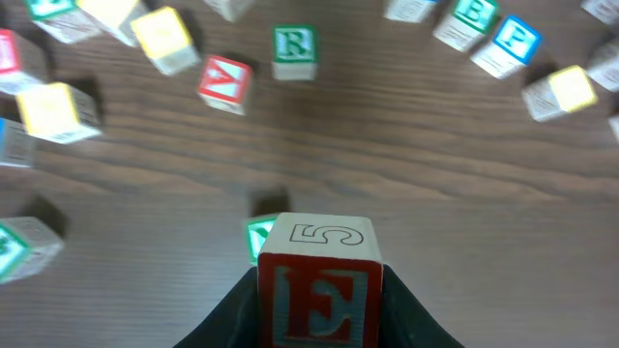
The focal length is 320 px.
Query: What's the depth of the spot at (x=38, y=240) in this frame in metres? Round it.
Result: It's 0.21m away.
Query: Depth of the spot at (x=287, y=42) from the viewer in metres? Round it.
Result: I'd say 0.22m.
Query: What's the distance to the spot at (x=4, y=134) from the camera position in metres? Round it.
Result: Somewhere near 0.20m.
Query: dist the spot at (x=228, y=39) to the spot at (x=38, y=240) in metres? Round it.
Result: Approximately 0.20m.
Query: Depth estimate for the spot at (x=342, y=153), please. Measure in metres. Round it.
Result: The depth is 0.25m.
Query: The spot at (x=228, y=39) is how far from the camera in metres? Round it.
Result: 0.25m, roughly.
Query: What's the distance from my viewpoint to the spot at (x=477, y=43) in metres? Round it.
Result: 0.27m from the camera.
